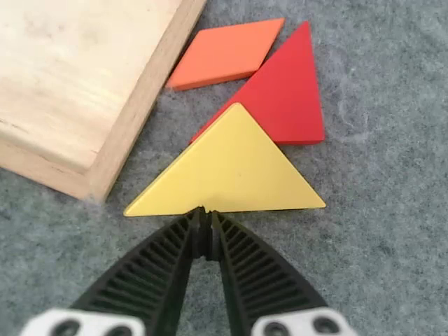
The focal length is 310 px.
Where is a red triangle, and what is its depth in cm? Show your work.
Location: (283, 94)
Endpoints: (248, 80), (314, 144)
Size in pixels = sqrt((314 - 248)**2 + (144 - 80)**2) = 92 px
Physical size ~ 4.6 cm
Distance = focal length * physical size / size in pixels = 310 * 4.6 / 92 = 15.5 cm
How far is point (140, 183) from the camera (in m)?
0.14
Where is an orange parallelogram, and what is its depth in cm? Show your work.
Location: (225, 52)
Endpoints: (220, 27), (230, 80)
Size in pixels = sqrt((230 - 220)**2 + (80 - 27)**2) = 54 px
Physical size ~ 2.7 cm
Distance = focal length * physical size / size in pixels = 310 * 2.7 / 54 = 15.5 cm
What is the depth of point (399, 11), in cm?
20.5
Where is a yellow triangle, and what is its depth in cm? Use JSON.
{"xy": [227, 169], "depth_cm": 14.0}
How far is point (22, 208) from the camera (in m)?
0.13
